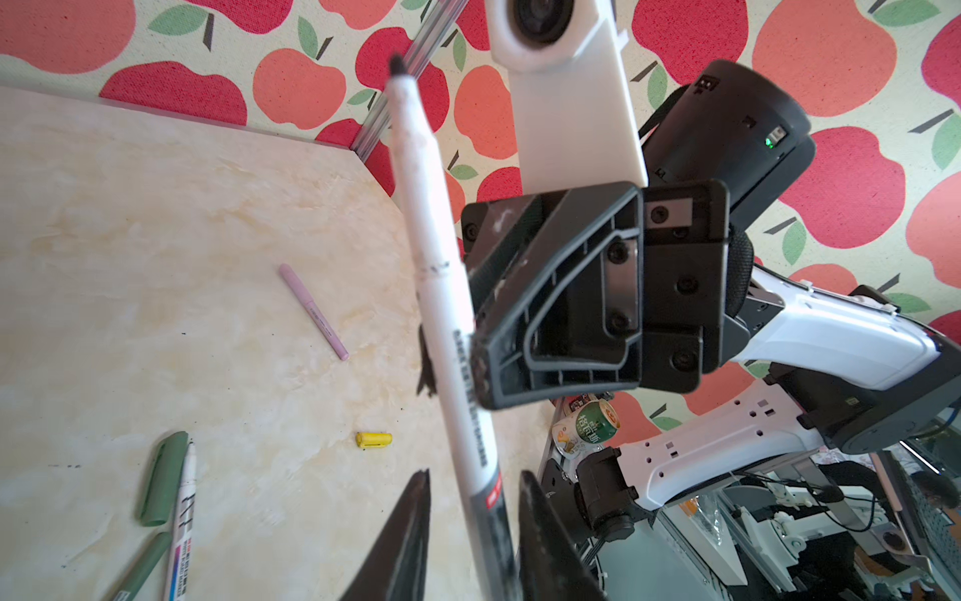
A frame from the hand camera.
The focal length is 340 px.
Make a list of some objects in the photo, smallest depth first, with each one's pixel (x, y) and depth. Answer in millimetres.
- green marker: [144, 565], 212 mm
- yellow marker cap: [365, 440], 362 mm
- pink pen: [297, 286], 422 mm

